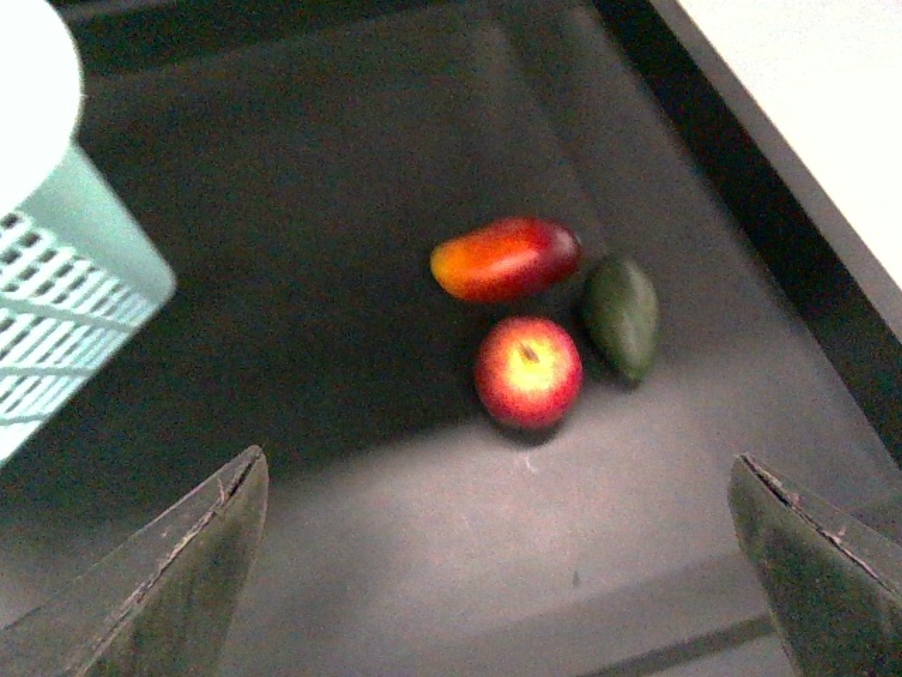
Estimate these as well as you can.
How much distance lies between the fruit at column 515, row 257 and the apple at column 527, row 370, point to point? In inches, please. Leave out the unit.
Answer: 4.3
Tell me the width of the fruit at column 515, row 257 in the real world. In inches, please. Leave out the unit.
Answer: 2.6
Planning a pinch grasp: is the apple at column 527, row 370 narrower than the 1 inch finger gap?
Answer: no
Give me a length estimate for the fruit at column 515, row 257. In inches, please. Leave out the unit.
Answer: 4.7
distance camera the apple at column 527, row 370
In inches, please. Leave out the unit.
Answer: 15.1
